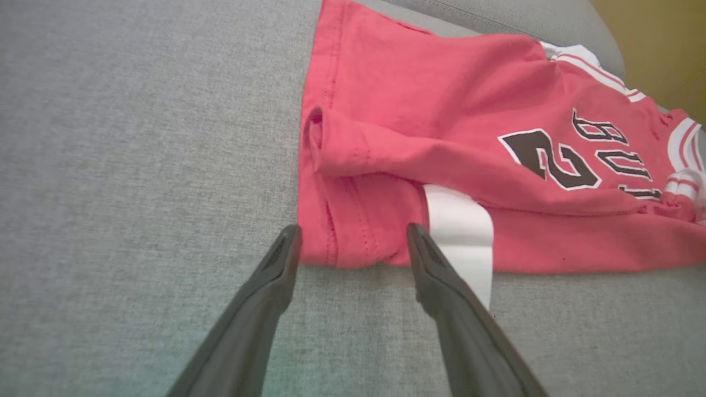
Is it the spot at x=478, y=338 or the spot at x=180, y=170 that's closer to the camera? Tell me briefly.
The spot at x=478, y=338, by the look of it.

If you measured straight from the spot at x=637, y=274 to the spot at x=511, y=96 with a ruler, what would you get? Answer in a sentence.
I get 0.147 m.

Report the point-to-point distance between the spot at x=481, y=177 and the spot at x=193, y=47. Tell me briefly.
0.178 m

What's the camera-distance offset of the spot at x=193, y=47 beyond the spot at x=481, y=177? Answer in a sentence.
The spot at x=193, y=47 is 0.033 m farther back.

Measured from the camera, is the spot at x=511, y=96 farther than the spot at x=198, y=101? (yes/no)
Yes

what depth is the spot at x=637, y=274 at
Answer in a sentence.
I'd say 0.170 m.

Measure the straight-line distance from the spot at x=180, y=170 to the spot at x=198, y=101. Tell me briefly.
Around 0.043 m, point to point.

